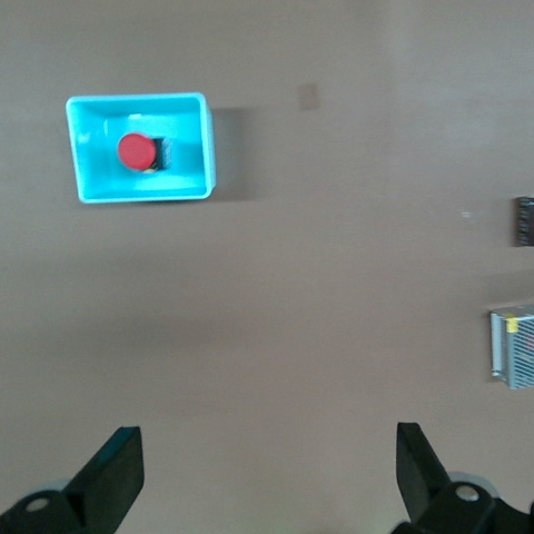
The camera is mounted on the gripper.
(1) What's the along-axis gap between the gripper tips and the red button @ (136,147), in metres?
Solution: 0.299 m
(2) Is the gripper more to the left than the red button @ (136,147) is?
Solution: no
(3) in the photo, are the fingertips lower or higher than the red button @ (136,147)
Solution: lower
